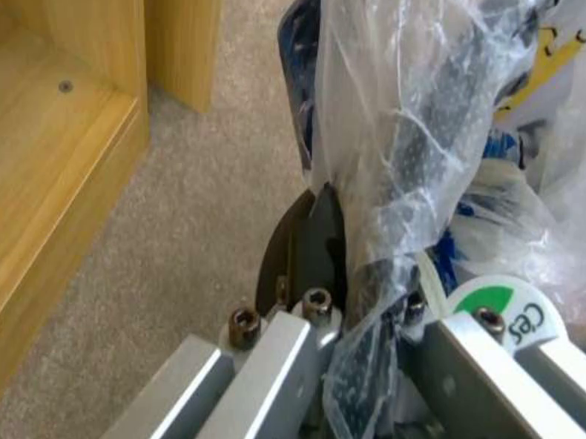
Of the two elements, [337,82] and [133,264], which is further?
[133,264]

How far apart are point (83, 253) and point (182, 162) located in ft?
0.506

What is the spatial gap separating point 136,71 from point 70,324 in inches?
8.64

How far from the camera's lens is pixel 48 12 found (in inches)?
15.01

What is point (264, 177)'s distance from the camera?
54.8 cm

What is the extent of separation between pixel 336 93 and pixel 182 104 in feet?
1.527

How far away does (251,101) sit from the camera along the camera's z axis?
60.2 centimetres

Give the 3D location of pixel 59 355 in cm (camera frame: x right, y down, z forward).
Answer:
(-24.8, 10.8, 38.8)

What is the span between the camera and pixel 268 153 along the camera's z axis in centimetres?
57.0

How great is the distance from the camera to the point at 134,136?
448 mm

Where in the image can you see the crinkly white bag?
(426, 117)

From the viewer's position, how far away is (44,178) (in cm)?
35.9

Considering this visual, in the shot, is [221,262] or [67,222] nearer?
[67,222]

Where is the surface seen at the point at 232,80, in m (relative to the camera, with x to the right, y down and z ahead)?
(-0.101, -0.175, 0.607)

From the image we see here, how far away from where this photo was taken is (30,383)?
0.372m

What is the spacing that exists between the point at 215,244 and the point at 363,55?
1.273 feet

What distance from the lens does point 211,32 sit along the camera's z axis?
0.460 metres

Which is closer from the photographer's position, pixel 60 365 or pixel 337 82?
pixel 337 82
